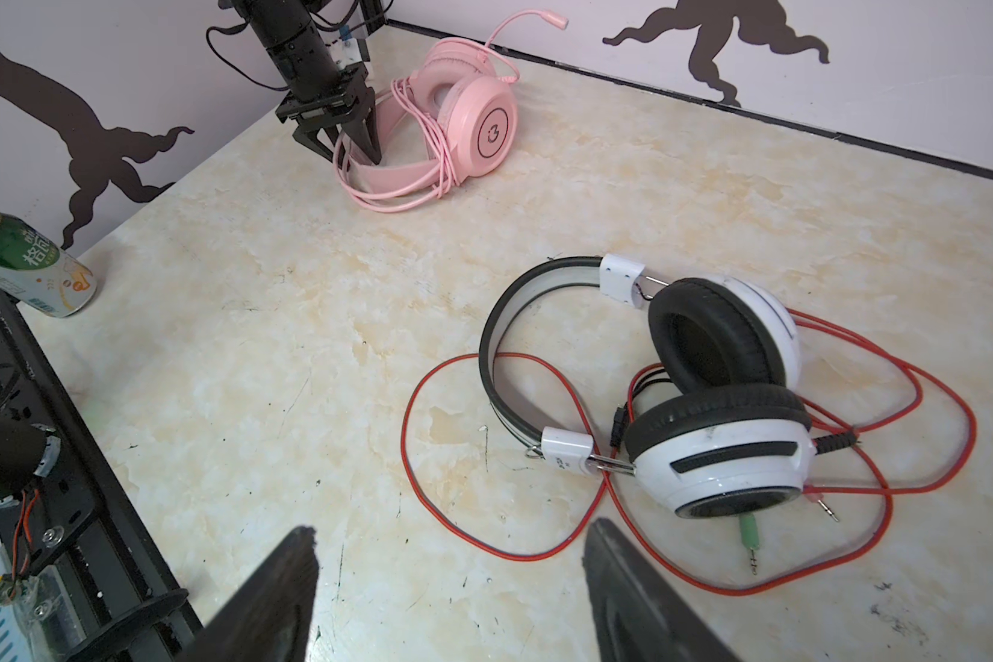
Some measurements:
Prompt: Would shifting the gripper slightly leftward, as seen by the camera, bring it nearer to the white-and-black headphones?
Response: no

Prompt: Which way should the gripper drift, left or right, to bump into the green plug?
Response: right

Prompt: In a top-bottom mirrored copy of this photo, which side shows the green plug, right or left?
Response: right

